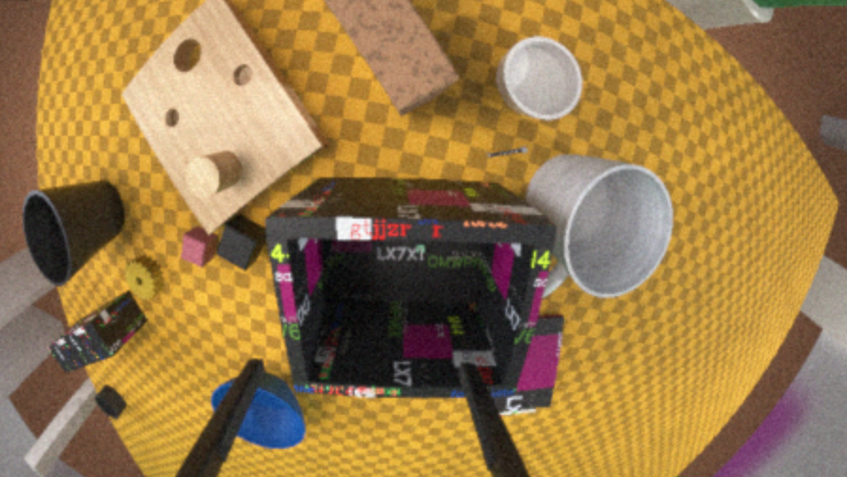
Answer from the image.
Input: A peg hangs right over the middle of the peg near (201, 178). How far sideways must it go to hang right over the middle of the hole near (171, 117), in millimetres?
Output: 58
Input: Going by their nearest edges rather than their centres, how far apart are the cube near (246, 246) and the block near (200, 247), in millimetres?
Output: 12
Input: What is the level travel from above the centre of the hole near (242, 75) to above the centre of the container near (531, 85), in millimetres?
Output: 181
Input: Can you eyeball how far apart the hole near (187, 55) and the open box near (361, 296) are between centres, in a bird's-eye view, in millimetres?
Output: 203
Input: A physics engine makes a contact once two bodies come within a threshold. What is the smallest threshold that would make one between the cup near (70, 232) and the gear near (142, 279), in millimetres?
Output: 26
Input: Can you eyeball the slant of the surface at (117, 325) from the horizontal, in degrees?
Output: 90
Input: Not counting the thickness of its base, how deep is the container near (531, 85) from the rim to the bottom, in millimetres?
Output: 17
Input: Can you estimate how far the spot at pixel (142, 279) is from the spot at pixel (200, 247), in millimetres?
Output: 86
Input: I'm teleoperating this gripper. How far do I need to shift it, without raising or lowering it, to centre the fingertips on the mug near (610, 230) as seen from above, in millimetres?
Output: 136
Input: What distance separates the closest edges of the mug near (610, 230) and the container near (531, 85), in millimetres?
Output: 27
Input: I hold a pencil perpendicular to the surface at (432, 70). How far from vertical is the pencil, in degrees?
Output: 0
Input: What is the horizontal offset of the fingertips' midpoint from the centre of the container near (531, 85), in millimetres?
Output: 147
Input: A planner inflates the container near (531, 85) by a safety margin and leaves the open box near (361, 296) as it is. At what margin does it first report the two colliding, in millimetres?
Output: 48
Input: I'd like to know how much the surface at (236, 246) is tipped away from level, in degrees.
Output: 1
